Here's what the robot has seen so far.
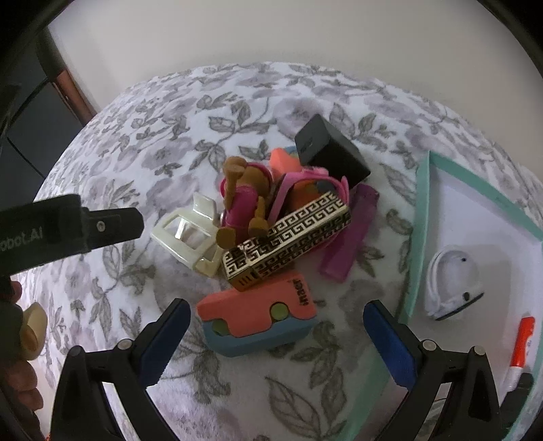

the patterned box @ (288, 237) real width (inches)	0.9
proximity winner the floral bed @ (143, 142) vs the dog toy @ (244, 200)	dog toy
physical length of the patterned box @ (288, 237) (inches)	3.1
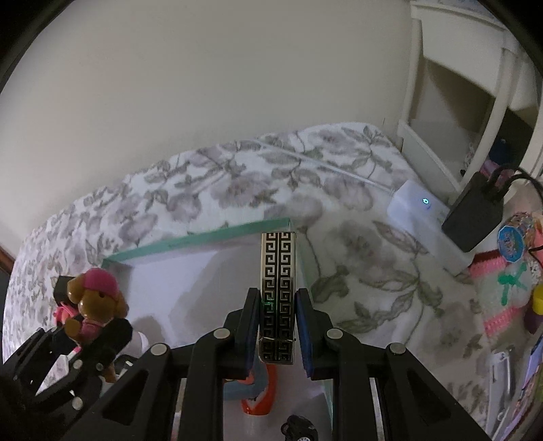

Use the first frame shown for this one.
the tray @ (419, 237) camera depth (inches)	4.6
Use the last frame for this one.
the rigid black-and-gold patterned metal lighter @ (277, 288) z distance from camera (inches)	4.6
